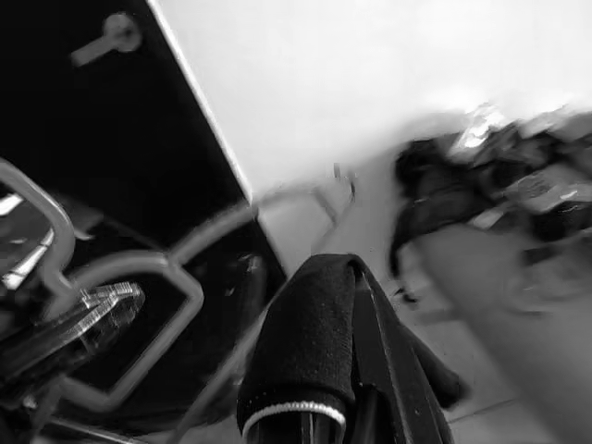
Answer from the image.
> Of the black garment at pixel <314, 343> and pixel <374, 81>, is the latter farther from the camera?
Yes.
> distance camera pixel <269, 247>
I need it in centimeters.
86.9 centimetres.
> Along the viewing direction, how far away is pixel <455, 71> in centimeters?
71.0 centimetres.
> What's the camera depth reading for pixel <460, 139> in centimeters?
68.5 centimetres.
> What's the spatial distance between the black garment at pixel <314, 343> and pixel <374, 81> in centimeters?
70.8 centimetres.
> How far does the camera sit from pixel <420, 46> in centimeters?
67.6 centimetres.
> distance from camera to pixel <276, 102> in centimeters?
69.7 centimetres.
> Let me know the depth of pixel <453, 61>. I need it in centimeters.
69.9 centimetres.
